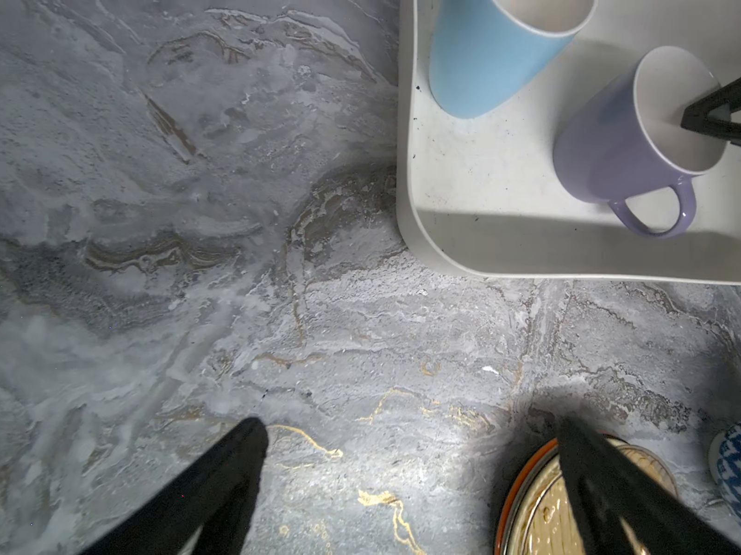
Question: After going 80 mm forward, am I still short of the lilac mug at <626, 151>? Write 1 for yes and 0 for no.
Answer: 1

Question: how far left right up down to get on the light-blue mug at <496, 39>
Give it in millimetres. Roughly is fine.
Answer: right 49, up 113

Question: how much further forward from the fingertips to the light-blue mug at <496, 39>
Give it in millimetres. Roughly is fine. Just the number.
Answer: 148

Question: How far vertically does the lilac mug at <626, 151> sit from the gripper's forward line, in the gripper's own frame in millimetres? Roughly is fine.
Answer: up 54

Question: Tell me whether the lilac mug at <626, 151> sits left of the fingers. Write 1 for yes and 0 for no.
Answer: 0

